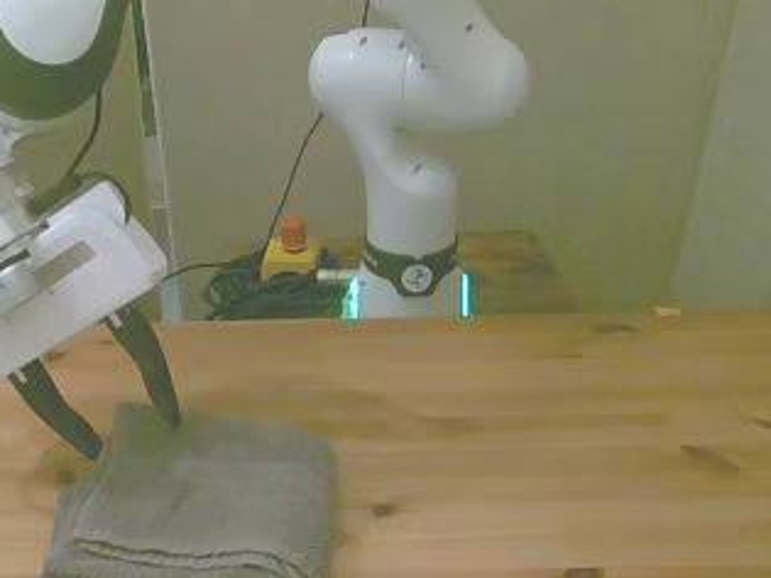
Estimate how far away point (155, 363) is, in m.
0.72
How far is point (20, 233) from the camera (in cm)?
67.7
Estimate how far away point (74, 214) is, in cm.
66.8
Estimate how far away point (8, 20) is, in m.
0.58
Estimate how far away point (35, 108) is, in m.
0.61
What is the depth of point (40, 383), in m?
0.75
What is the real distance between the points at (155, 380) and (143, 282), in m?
0.08
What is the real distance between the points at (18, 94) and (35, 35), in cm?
3.8
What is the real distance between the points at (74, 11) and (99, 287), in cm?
18.5
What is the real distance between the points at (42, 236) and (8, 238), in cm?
2.4
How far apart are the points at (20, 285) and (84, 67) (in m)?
0.17
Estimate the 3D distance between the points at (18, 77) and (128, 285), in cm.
15.6
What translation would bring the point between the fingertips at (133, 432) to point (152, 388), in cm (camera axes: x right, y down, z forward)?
2.0, -3.4, -3.5
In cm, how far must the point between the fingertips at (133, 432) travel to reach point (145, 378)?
5.8
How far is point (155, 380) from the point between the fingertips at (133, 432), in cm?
6.0
